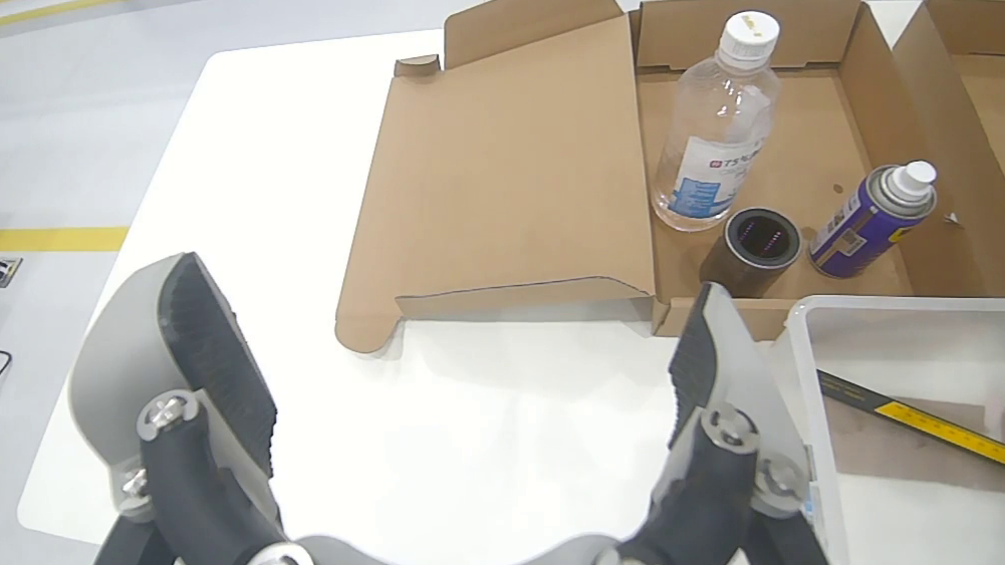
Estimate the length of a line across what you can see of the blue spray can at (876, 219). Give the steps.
True size ~ 4.3 cm
Edges: (852, 195), (898, 241)
Apparent size = sqrt((898 - 852)**2 + (241 - 195)**2) = 65 px
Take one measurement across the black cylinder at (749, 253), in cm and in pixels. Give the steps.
True size ~ 4.7 cm
Edges: (720, 236), (782, 274)
Apparent size = sqrt((782 - 720)**2 + (274 - 236)**2) = 73 px
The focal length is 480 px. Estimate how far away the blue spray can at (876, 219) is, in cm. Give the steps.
Depth = focal length * true size / apparent size = 480 * 4.3 / 65 = 31.8 cm
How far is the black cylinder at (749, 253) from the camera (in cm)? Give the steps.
Depth = focal length * true size / apparent size = 480 * 4.7 / 73 = 30.9 cm
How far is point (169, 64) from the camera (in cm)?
208.1
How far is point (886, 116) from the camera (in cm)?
39.8
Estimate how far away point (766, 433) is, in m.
0.09
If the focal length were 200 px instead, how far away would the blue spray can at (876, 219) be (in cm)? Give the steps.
Depth = focal length * true size / apparent size = 200 * 4.3 / 65 = 13.2 cm
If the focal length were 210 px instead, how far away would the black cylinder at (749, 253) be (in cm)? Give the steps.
Depth = focal length * true size / apparent size = 210 * 4.7 / 73 = 13.5 cm
